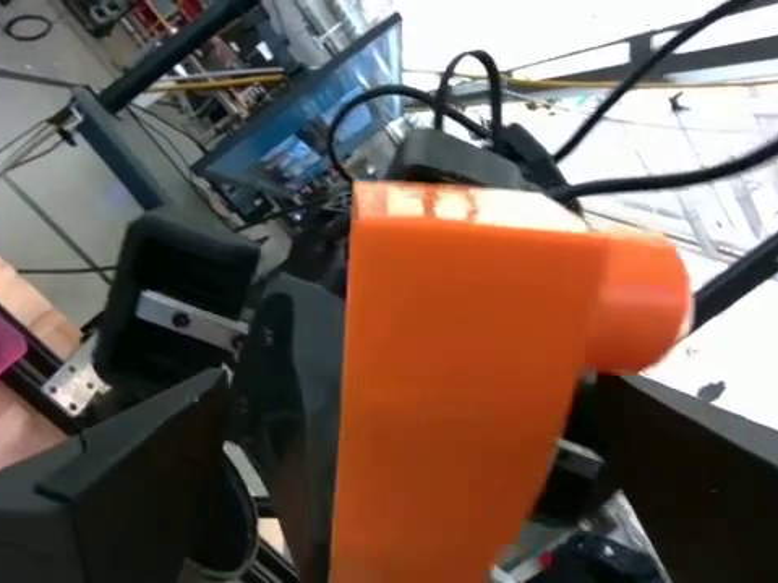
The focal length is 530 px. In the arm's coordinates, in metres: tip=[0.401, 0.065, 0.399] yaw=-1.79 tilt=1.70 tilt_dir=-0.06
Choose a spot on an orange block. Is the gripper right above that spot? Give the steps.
Orange block: at (470, 373)
Going straight down, the gripper lands at: (304, 474)
Offset right in the image ≈ -0.003 m
Offset up in the image ≈ -0.020 m (measured parallel to the ground, though from here the point appears above the landing spot)
Image right, in the arm's axes = (cos(yaw), sin(yaw)) = (cos(-1.79), sin(-1.79)) = (-0.217, -0.976)
Image up, in the arm's axes = (-sin(yaw), cos(yaw)) = (0.976, -0.217)
Move = offset right * image right + offset up * image up = -0.003 * (-0.217, -0.976) + (-0.020) * (0.976, -0.217) = (-0.019, 0.007) m
Goal = tip + move = (0.401, 0.065) + (-0.019, 0.007) = (0.382, 0.072) m
Length of the move = sqrt((-0.019)^2 + 0.007^2) = 0.02025 m
Lined up (within 0.02 m)? 0.02025 >= 0.02, so no
